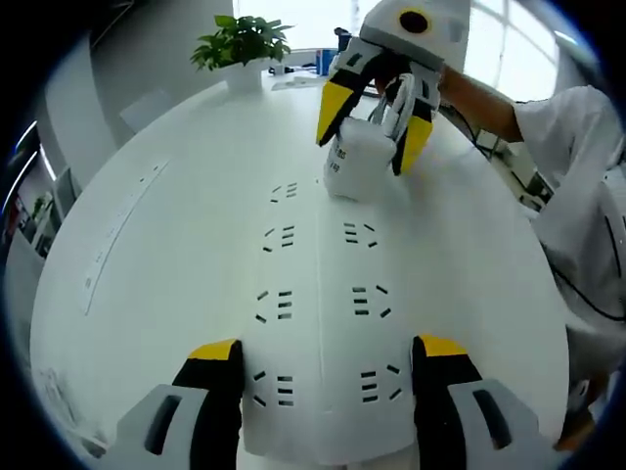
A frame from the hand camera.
range to the white charger at (x=352, y=166) ... 128mm.
camera distance the white desk at (x=156, y=294) minus the wide white power strip at (x=323, y=294) ... 34mm.
the point at (x=228, y=350) depth from viewpoint ... 84mm.
the point at (x=239, y=174) vs the point at (x=298, y=252) closest ... The point at (x=298, y=252).
distance the white desk at (x=156, y=294) to the point at (x=298, y=252) ... 141mm.
the point at (x=176, y=269) camera distance ... 152mm.
the point at (x=357, y=414) depth ... 70mm.
